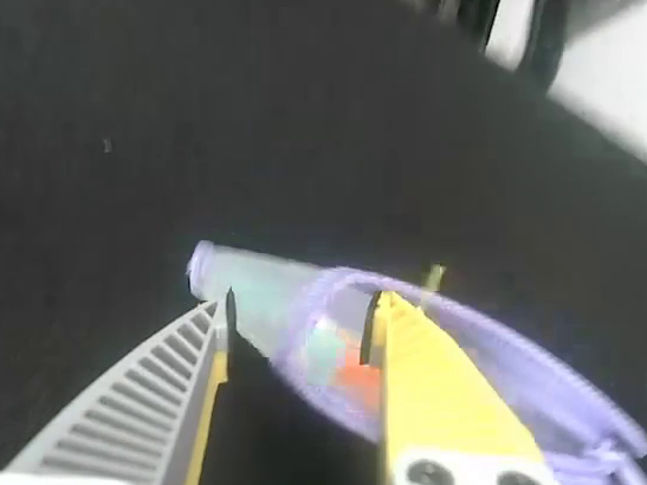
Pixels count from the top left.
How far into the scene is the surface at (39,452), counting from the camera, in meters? That's 0.08 m.
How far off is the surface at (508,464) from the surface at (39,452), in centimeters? I get 7 cm.
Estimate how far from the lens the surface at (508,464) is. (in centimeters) About 8 cm from the camera.
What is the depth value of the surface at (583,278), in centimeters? Roughly 44 cm.
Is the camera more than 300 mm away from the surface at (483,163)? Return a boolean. True
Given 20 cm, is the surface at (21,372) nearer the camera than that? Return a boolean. False
